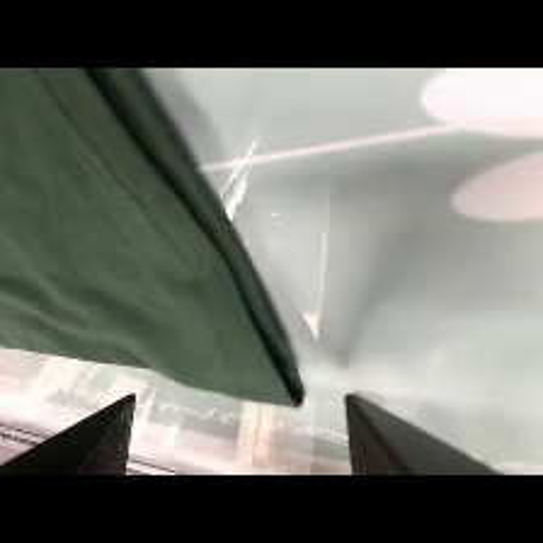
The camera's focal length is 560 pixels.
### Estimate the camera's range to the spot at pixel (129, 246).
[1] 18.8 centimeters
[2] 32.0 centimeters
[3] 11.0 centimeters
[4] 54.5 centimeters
1

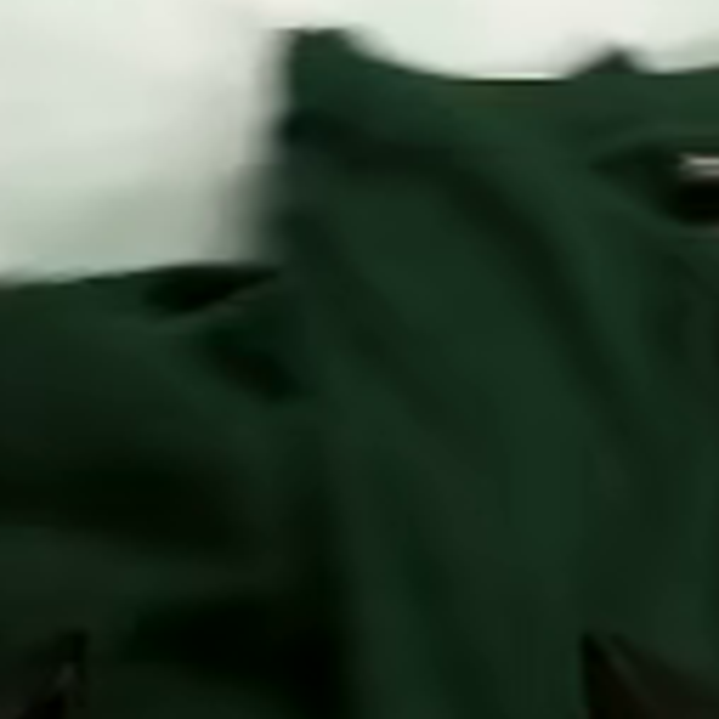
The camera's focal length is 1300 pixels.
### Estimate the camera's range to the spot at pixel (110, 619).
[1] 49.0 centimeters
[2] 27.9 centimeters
2

